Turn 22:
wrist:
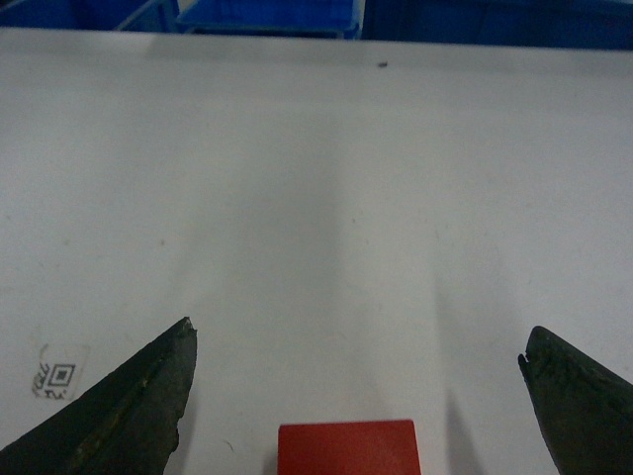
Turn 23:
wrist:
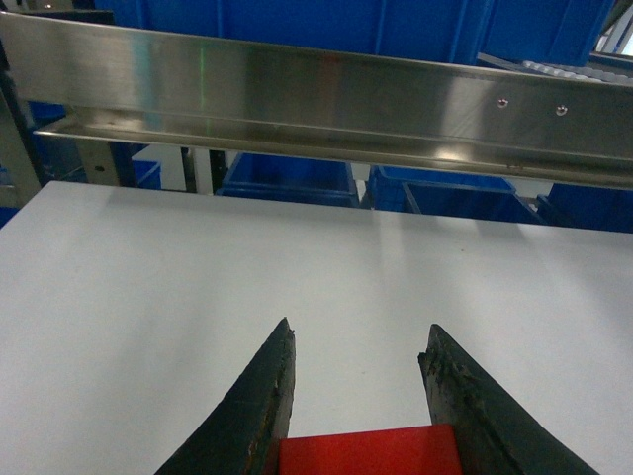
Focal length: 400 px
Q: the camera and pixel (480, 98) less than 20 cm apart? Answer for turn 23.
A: no
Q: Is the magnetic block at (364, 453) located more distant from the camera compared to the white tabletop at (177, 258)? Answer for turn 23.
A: no
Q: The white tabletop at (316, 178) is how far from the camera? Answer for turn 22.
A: Looks like 19.9 cm.
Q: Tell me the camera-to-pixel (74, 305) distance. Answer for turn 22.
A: Looks like 16.0 cm.
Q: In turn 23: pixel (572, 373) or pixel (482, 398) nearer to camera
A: The closer one is pixel (482, 398).
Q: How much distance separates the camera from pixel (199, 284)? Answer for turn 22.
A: Roughly 16.5 cm from the viewpoint.
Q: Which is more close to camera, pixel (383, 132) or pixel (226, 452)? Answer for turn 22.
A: That's pixel (226, 452).
